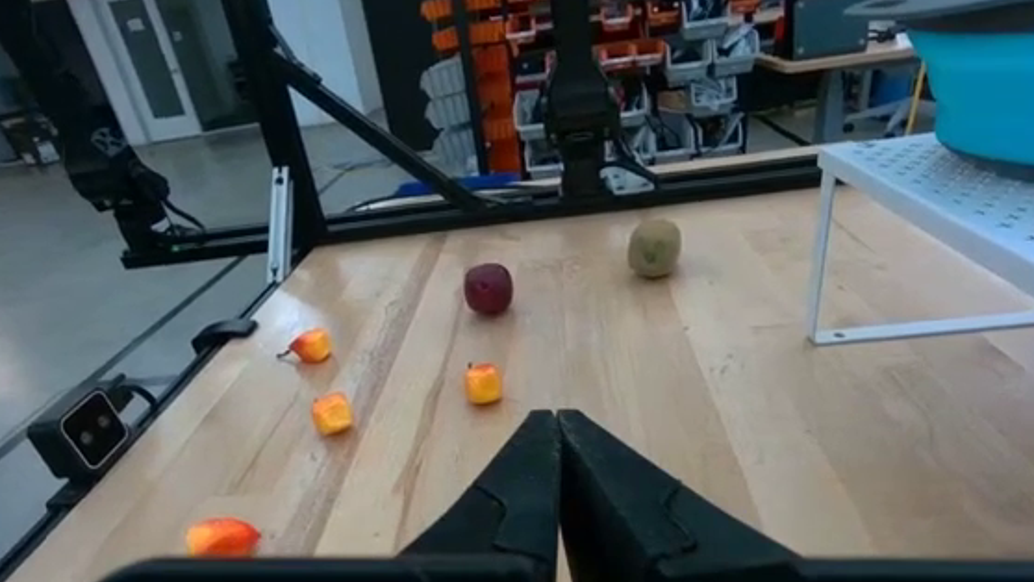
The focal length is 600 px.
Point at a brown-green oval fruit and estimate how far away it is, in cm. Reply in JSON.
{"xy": [653, 251], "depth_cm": 53.9}
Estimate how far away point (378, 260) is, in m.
0.711
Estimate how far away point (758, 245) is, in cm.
58.9
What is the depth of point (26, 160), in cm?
532.5
